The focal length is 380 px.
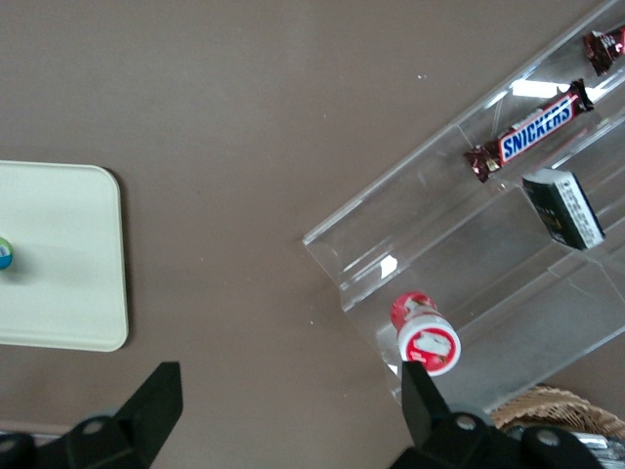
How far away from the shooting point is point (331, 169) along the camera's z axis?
481 mm

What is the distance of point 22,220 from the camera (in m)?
0.516

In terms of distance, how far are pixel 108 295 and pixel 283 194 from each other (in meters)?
0.292

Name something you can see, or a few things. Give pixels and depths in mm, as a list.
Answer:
- red-labelled bottle [423, 333]: 339 mm

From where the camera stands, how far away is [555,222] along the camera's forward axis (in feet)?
1.170

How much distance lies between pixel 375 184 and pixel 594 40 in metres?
0.276

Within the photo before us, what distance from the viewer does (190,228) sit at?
19.98 inches

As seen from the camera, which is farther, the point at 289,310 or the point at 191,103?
the point at 289,310

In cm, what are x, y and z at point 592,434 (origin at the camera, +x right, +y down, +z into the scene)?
(34.9, 25.3, 47.4)

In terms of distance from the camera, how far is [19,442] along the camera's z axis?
0.091 metres

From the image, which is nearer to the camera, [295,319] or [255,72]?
[255,72]

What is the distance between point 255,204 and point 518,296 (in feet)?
1.211

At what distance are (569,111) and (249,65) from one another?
0.369 m

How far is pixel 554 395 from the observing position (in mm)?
498

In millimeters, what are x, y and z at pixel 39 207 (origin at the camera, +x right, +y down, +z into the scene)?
(-381, -38, 511)

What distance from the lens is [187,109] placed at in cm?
47.5

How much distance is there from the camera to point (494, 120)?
457mm

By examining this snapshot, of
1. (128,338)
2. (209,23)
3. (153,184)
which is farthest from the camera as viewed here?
(128,338)
